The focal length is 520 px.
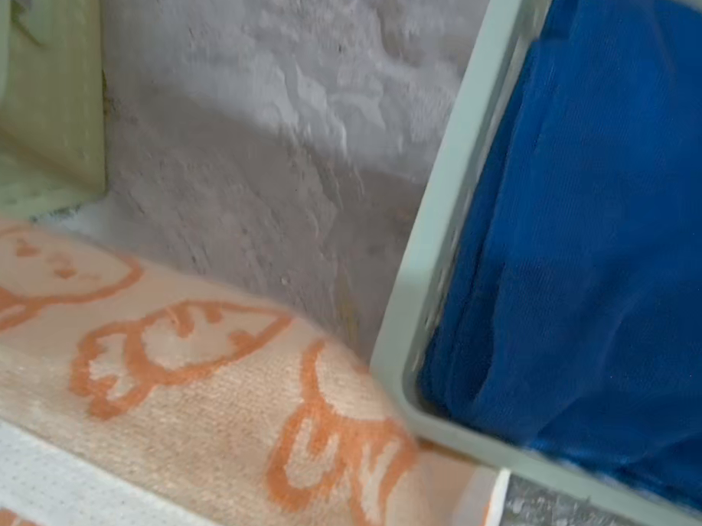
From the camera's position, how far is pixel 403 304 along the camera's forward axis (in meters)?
0.173

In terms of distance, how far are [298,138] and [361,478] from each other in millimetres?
228

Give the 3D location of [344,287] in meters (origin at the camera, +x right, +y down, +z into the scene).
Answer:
(-0.002, 0.013, 0.270)

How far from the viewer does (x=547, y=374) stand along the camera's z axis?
0.566ft

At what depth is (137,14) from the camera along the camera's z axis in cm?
36.3

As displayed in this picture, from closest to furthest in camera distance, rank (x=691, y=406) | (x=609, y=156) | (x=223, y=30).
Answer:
(x=691, y=406) < (x=609, y=156) < (x=223, y=30)

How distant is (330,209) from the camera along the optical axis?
285 mm

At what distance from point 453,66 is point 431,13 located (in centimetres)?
3.5

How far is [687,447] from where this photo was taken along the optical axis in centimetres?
16.9

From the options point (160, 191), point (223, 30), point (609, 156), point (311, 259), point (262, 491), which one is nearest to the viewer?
point (262, 491)

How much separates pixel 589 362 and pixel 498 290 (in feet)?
0.135

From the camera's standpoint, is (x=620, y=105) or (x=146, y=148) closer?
(x=620, y=105)

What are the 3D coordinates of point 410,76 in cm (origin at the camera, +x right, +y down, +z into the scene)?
(3.4, -9.5, 29.6)

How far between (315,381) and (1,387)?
0.244 ft

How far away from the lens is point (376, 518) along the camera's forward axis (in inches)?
3.79

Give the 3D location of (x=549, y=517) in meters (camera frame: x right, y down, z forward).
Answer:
(0.088, 0.107, 0.210)

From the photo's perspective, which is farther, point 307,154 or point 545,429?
point 307,154

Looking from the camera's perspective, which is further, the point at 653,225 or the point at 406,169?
the point at 406,169

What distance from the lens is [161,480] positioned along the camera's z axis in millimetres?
112

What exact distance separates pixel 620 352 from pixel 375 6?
0.766 ft

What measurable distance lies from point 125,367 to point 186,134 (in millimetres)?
219

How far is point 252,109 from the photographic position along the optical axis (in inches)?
12.52

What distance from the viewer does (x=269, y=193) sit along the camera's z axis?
298 mm
